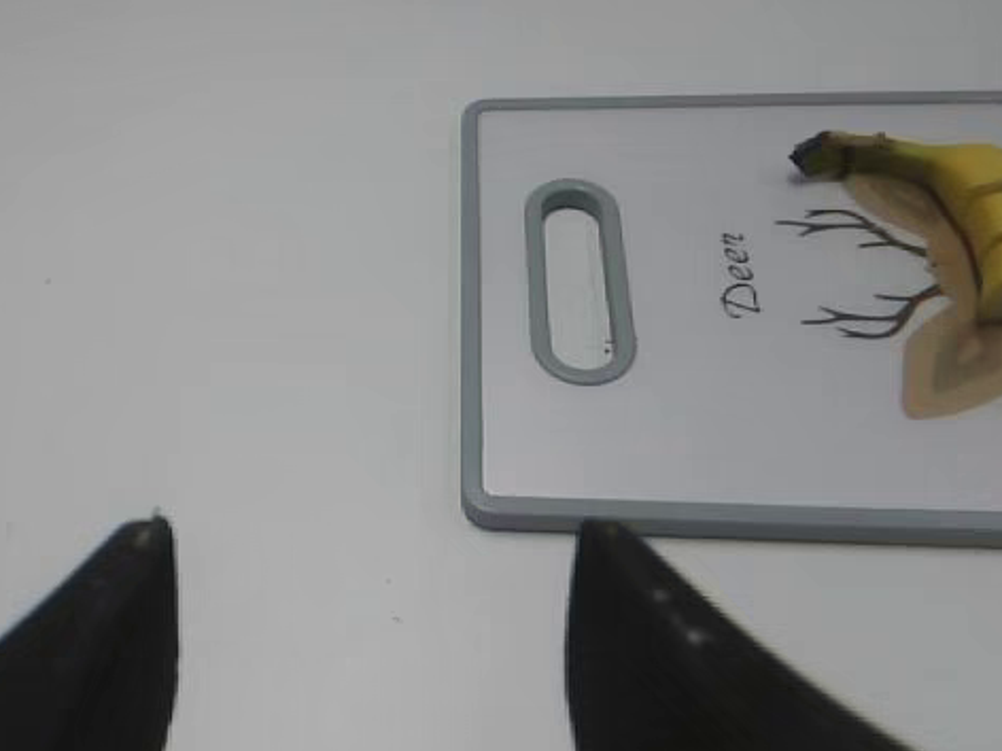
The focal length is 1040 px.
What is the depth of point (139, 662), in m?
0.100
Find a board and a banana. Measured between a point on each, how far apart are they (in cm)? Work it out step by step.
Board: pixel (739, 410), depth ~ 38.3 cm
Banana: pixel (975, 181), depth ~ 41.4 cm
Difference in the image plane ~ 13.6 cm
Depth difference = 41.4 - 38.3 = 3.1 cm
Distance = sqrt(difference in the image plane**2 + depth difference**2) = sqrt(13.6**2 + 3.1**2) = 13.9 cm
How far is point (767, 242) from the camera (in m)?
0.434
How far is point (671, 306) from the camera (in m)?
0.416
